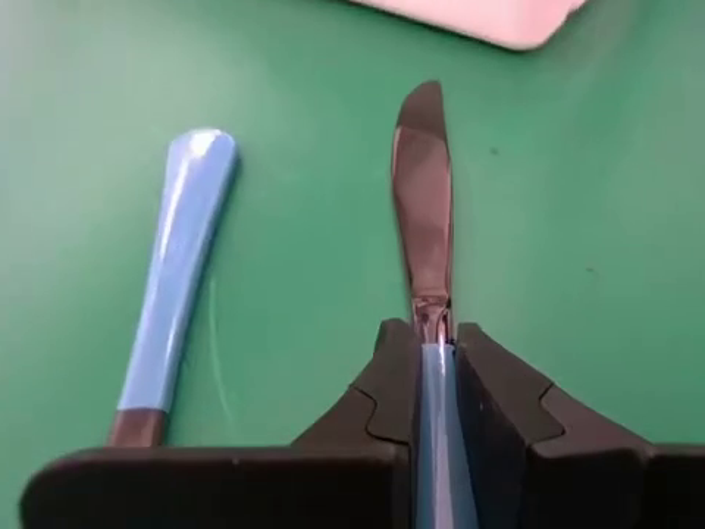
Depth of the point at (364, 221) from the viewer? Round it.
about 10 cm
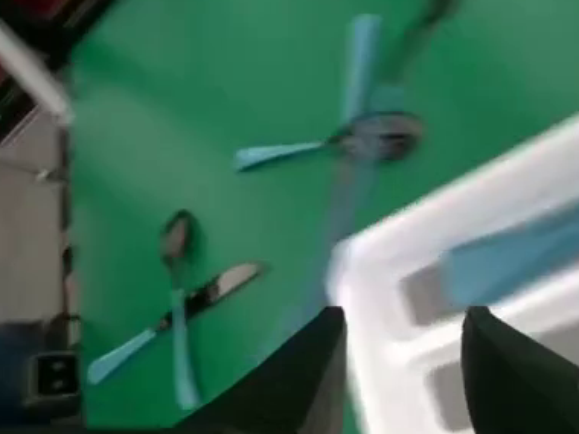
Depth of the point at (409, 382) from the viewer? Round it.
about 26 cm
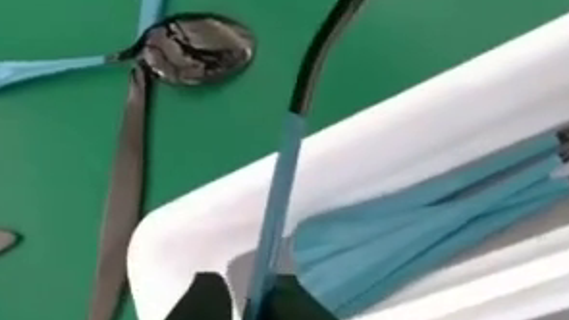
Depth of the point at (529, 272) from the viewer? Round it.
about 19 cm
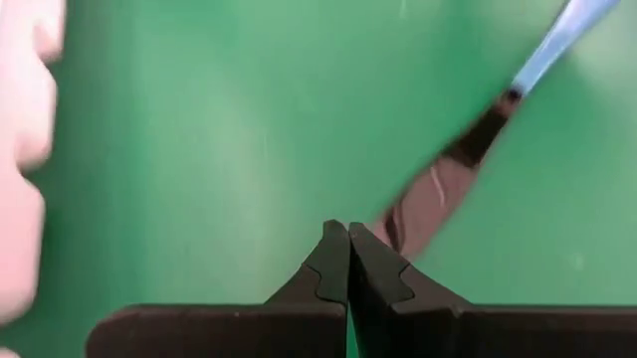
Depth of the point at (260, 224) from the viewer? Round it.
about 13 cm
